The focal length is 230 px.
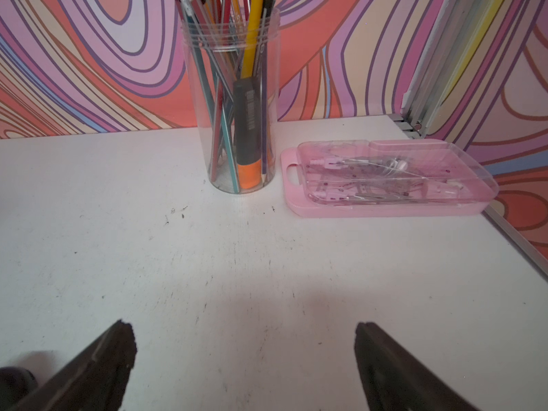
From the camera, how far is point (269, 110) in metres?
0.23

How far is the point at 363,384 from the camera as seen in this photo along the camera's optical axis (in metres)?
0.10

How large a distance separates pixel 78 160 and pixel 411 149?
483 millimetres

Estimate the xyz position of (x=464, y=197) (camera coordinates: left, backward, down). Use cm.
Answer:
(-20.4, -27.4, -0.9)

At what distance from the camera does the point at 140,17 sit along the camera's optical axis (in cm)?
31.9

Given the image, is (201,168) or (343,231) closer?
(343,231)

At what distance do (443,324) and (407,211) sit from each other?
0.356ft

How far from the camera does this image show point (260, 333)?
0.591 ft

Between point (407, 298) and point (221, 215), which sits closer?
point (407, 298)

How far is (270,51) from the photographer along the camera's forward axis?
0.670 feet

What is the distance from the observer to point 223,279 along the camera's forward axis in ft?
0.68

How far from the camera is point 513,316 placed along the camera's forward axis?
204 mm

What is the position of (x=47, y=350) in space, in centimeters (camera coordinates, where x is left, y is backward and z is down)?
(17.2, -15.7, 10.3)

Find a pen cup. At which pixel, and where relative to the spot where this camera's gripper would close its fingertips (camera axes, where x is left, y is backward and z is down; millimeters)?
[233, 106], offset (30, -122, -139)

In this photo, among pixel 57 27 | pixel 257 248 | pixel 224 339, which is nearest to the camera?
pixel 224 339

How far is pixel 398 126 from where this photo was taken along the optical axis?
420 mm

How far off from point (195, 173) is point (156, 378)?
222mm

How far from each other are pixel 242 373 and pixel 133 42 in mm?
436
